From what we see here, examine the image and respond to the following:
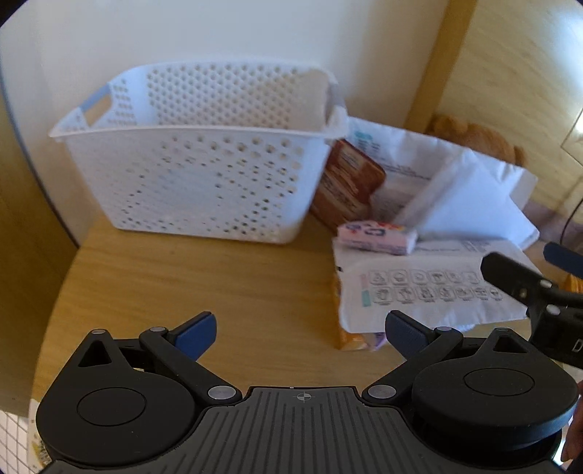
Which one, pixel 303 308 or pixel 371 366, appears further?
pixel 303 308

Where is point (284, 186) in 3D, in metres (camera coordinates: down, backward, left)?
(-0.061, -0.250, 0.008)

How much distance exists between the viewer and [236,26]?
10.43 inches

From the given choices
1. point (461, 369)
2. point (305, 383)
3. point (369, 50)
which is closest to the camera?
point (461, 369)

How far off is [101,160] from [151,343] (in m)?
0.234

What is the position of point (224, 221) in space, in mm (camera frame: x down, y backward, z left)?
(-35, -298, 76)

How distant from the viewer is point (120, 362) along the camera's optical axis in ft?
0.222

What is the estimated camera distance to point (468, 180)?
0.240 meters

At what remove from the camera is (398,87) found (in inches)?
12.52

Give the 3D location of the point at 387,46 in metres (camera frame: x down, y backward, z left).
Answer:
(-0.271, -0.271, -0.125)

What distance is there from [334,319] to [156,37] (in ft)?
1.483

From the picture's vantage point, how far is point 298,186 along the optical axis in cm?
25.1

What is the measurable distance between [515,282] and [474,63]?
0.874 ft

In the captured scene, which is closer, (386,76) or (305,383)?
(305,383)

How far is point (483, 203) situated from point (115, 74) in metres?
0.554

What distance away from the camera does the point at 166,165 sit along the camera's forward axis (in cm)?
22.7

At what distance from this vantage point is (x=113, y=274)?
0.285 m

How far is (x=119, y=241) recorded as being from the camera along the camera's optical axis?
31.3 centimetres

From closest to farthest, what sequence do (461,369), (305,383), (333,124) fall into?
(461,369), (333,124), (305,383)

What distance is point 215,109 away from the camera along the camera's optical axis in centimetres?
36.2

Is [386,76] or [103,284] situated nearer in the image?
[103,284]

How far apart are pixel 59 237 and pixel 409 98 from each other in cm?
96.0

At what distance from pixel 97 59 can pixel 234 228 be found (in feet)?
1.250
